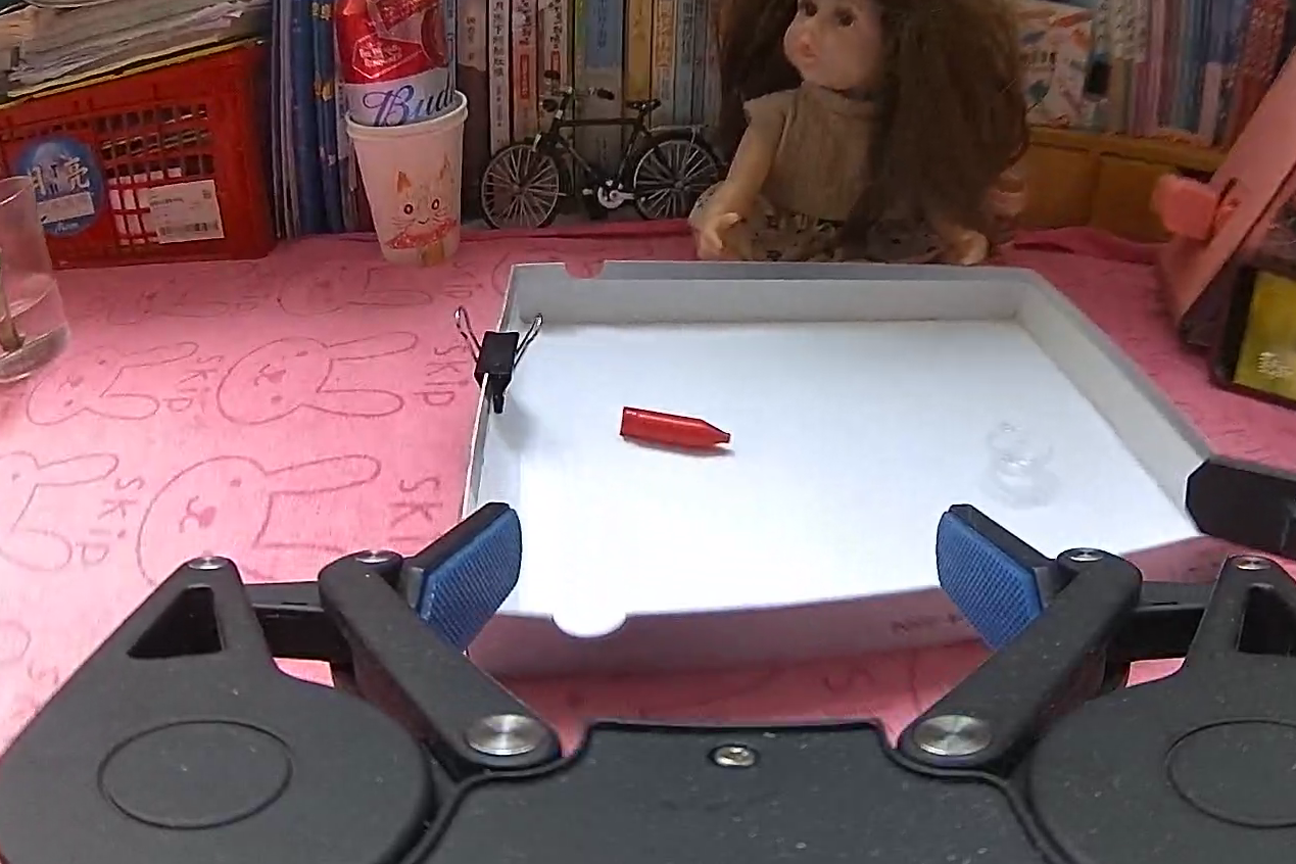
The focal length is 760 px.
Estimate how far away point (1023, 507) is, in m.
0.301
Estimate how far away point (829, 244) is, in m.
0.473
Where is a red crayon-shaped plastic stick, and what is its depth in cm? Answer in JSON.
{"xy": [644, 426], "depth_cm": 31.5}
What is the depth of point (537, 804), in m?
0.051
